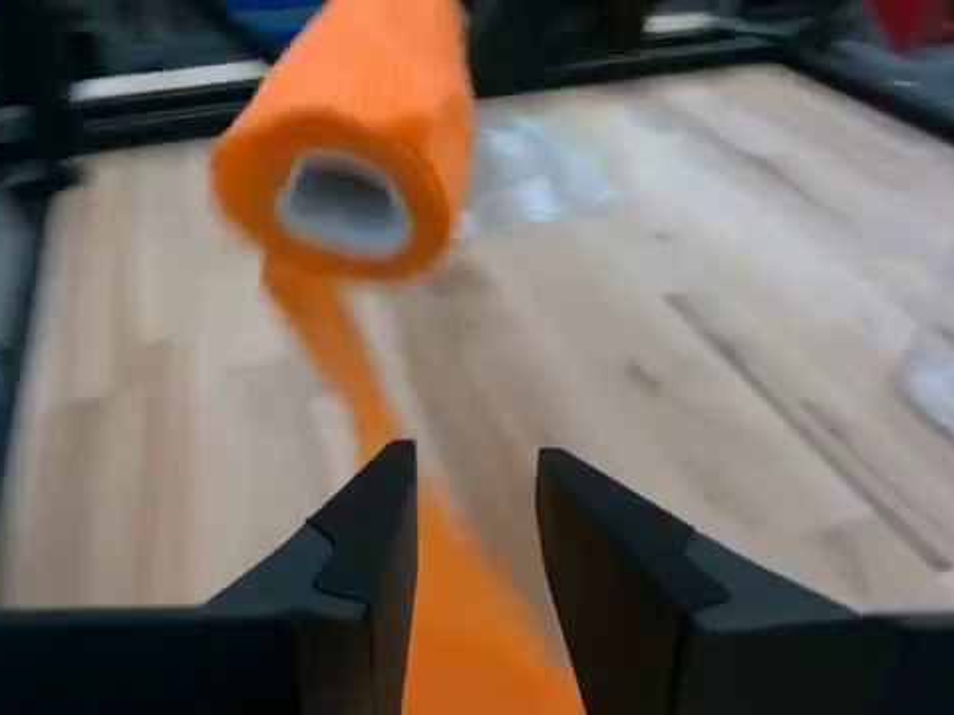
Q: Next target the roll at (340, 157): what gripper-frame move gets the fingertips there? A rough figure will do.
A: 2 centimeters to the left, then 5 centimeters up, then 2 centimeters forward.
